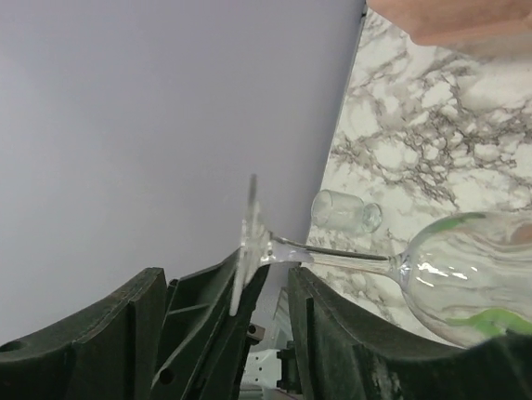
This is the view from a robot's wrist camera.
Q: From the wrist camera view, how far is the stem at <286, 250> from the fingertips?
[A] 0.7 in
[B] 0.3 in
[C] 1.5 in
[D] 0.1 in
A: [C]
